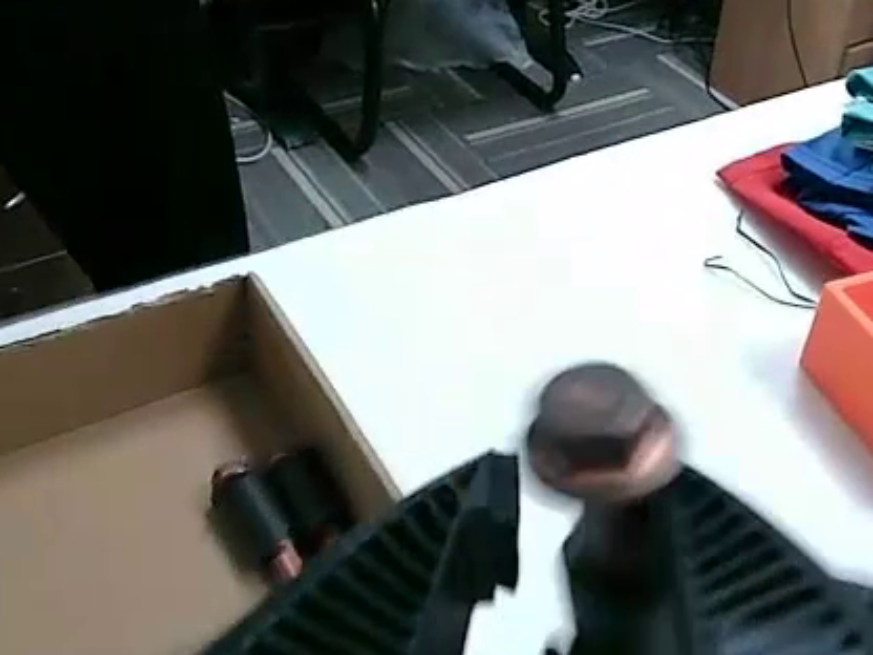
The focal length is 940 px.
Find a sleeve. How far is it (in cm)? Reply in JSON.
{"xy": [624, 624], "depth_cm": 13.7}
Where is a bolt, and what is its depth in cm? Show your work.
Pixel: (603, 427)
Opposite edges: (525, 435), (678, 435)
Span in the image = 678 - 525 = 153 px
Actual span ≈ 2.0 cm
Distance from the camera = focal length * actual span / span in the image = 940 * 2.0 / 153 = 12.3 cm
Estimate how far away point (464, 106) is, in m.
1.95
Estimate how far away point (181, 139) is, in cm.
82.4
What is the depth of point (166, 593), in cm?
34.0
